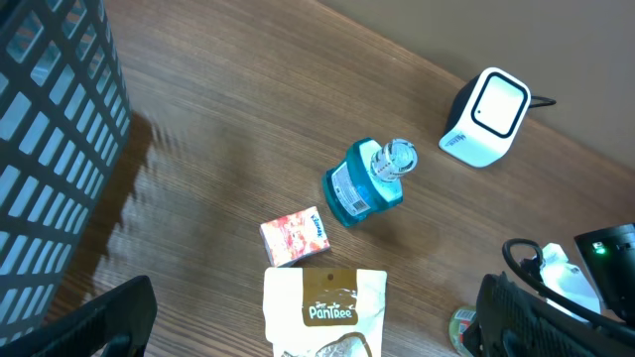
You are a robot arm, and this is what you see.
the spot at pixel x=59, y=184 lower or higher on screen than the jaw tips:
higher
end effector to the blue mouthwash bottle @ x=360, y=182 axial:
21.7 cm
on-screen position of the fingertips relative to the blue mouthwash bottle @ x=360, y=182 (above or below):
below
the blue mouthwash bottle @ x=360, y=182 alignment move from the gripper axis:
4.3 cm to the right, 7.3 cm down
